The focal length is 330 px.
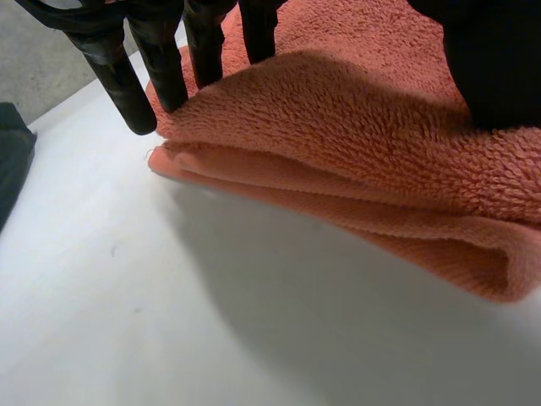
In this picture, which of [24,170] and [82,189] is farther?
[24,170]

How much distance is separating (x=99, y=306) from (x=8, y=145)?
32.2 centimetres

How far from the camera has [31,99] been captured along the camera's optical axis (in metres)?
0.543

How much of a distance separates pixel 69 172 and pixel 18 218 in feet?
0.174

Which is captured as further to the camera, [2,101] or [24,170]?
[2,101]

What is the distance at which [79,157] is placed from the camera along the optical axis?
298 millimetres

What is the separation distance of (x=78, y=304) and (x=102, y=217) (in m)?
0.061

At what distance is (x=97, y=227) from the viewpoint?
0.664 ft

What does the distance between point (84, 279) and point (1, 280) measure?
0.249ft

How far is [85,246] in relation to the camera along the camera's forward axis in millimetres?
195

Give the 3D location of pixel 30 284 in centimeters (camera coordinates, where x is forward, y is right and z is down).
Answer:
(18.9, -13.8, 4.5)

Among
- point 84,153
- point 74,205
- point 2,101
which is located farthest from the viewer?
point 2,101

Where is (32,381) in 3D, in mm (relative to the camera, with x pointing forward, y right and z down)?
(139, -101, 75)

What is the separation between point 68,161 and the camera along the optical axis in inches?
11.94

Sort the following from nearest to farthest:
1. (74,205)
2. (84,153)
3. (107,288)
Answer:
(107,288) → (74,205) → (84,153)

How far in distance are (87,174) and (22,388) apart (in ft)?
0.545

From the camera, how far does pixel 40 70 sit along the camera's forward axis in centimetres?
53.5

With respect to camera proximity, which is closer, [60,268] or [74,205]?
[60,268]

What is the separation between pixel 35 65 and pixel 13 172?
0.311 metres

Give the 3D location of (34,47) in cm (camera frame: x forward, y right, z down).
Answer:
(52.0, -37.5, -25.0)

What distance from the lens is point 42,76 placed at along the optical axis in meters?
0.540

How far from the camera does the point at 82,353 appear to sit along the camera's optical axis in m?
0.144

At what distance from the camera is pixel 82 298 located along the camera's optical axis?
6.54 inches
